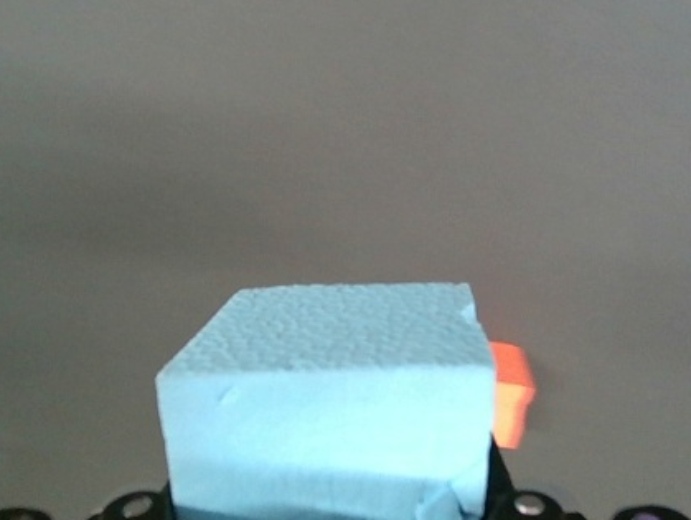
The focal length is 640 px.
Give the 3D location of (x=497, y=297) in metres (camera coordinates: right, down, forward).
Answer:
(0.128, 0.032, 0.535)

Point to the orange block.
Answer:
(510,393)

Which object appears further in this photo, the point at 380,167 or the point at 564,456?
the point at 564,456

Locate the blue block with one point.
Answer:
(325, 393)

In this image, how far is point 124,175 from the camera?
1.687 ft

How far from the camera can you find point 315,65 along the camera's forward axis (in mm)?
468

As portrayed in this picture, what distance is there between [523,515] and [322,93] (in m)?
0.404

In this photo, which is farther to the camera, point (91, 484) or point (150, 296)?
point (91, 484)

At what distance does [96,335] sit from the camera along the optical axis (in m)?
0.578

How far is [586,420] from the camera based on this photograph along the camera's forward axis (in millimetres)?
580

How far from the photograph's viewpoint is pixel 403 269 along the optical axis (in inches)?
20.90

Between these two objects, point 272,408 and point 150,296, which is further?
point 150,296

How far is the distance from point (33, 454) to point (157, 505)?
1.959ft

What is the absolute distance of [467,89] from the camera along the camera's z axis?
46.7 cm

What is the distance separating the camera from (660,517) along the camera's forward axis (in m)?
0.107

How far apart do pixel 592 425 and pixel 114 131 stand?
1.592 feet

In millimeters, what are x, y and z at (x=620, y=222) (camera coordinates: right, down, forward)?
(221, -31, 500)

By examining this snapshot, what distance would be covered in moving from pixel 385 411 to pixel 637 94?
1.434 ft

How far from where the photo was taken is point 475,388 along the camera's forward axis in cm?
10.5
